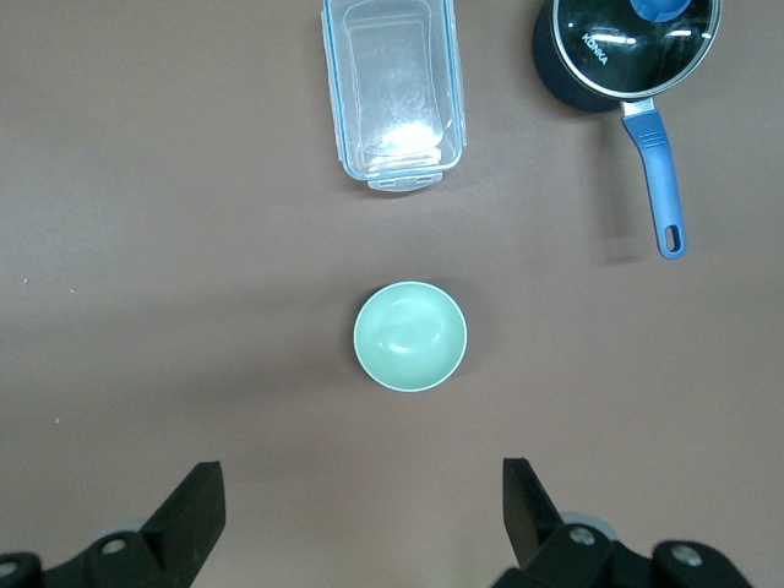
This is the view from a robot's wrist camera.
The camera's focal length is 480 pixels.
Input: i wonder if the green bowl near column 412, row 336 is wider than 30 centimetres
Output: no
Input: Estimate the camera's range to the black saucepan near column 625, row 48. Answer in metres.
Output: I'd estimate 0.475 metres.
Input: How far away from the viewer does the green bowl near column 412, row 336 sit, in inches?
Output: I'd estimate 23.9 inches.
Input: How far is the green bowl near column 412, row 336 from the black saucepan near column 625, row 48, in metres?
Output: ~0.391 metres
